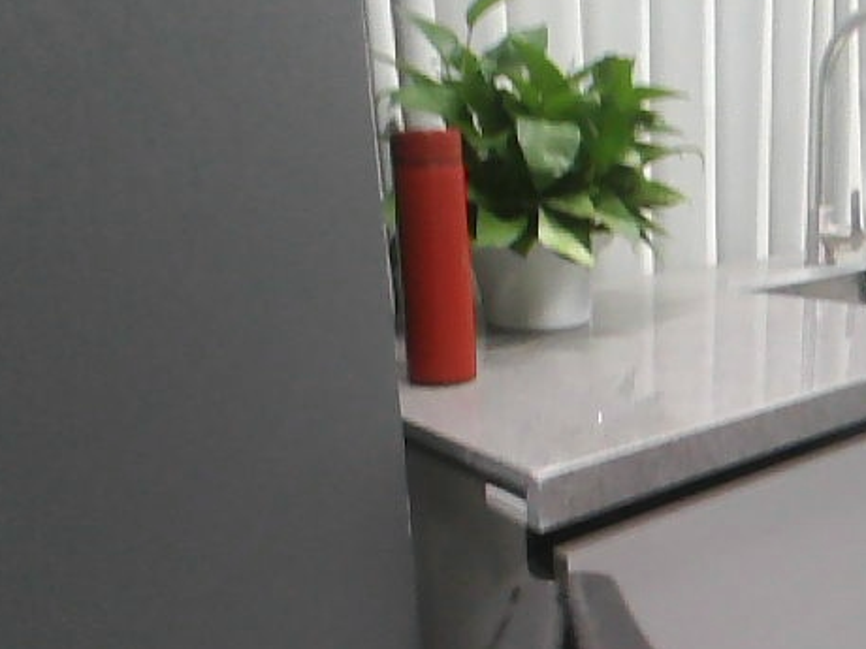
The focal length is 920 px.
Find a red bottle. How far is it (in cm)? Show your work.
Position in the image: (432, 256)
Edges: (427, 131), (445, 384)
Size in pixels = sqrt((445 - 427)**2 + (384 - 131)**2) = 254 px
True size ~ 24.9 cm
Depth = focal length * true size / size in pixels = 920 * 24.9 / 254 = 90.2 cm
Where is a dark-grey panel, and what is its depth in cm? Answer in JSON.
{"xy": [166, 369], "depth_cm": 50.7}
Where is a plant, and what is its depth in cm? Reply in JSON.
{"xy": [543, 151], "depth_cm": 104.4}
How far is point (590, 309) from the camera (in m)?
1.230
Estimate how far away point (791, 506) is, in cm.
86.6
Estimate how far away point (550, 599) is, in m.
0.105
